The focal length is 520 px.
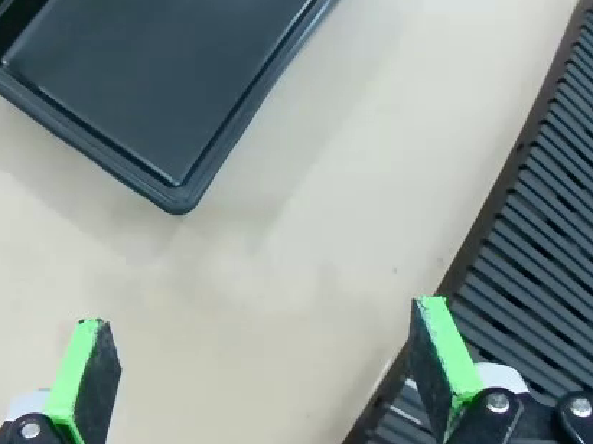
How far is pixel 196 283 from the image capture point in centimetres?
24.6

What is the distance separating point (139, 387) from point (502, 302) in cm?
18.8

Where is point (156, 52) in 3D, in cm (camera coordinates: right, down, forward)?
(-6.9, -8.3, 24.3)

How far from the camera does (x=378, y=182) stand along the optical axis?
0.877 ft

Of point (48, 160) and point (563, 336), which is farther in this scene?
point (563, 336)

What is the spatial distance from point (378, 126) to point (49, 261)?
0.180 m

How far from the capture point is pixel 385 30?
27.3cm

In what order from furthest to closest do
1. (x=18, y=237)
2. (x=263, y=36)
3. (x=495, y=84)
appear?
1. (x=495, y=84)
2. (x=263, y=36)
3. (x=18, y=237)

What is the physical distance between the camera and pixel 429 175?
0.898 ft

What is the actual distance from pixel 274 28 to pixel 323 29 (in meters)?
0.028

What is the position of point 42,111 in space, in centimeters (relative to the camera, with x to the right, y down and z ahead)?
(-11.1, -4.7, 20.8)

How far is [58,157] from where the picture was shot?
235 mm

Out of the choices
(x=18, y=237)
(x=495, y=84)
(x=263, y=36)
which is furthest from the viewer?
(x=495, y=84)

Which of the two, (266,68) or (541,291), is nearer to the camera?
(266,68)

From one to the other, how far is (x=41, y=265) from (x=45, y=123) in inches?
2.74

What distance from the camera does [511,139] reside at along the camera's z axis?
0.941 feet

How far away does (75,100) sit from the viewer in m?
0.234

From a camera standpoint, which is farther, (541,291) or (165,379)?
(541,291)

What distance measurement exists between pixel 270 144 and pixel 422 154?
0.082 meters

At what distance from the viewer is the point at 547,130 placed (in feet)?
0.880

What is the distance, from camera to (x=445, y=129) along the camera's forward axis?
277 mm

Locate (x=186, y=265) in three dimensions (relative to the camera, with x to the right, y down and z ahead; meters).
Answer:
(-0.052, 0.021, 0.245)

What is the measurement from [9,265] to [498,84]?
11.21 inches
